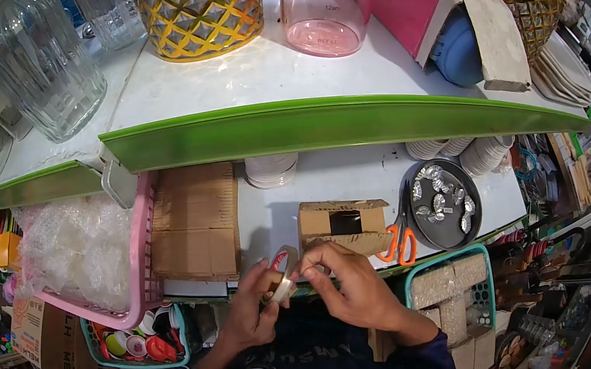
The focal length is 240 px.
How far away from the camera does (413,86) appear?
13.8 centimetres

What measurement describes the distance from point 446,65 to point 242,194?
0.43 m

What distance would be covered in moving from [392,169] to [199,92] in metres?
0.48

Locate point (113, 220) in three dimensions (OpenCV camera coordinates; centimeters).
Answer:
(-36.5, 8.0, 37.1)

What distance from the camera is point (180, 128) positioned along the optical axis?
0.393ft

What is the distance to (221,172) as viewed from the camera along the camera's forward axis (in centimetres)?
42.2

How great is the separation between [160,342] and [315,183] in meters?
0.71

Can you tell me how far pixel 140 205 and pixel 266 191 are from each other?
0.25 m

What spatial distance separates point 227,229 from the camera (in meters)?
0.38

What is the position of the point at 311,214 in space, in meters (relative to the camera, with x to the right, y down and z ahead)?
(0.023, 0.043, 0.341)

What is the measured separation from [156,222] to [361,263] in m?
0.36

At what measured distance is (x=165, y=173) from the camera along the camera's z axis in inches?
16.35

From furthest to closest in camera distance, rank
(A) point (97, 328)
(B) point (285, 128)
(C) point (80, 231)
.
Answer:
1. (A) point (97, 328)
2. (C) point (80, 231)
3. (B) point (285, 128)

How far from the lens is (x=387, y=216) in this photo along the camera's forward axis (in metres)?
0.47

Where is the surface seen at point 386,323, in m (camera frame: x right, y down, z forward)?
(0.106, 0.159, 0.223)

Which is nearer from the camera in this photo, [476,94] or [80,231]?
[476,94]

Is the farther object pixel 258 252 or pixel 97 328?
pixel 97 328

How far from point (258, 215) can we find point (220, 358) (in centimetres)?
28.4

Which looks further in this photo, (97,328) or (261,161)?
(97,328)

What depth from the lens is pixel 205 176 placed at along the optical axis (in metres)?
0.42

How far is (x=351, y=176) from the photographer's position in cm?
50.4

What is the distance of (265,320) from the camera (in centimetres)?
23.3

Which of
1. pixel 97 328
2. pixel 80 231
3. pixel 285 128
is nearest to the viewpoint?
pixel 285 128
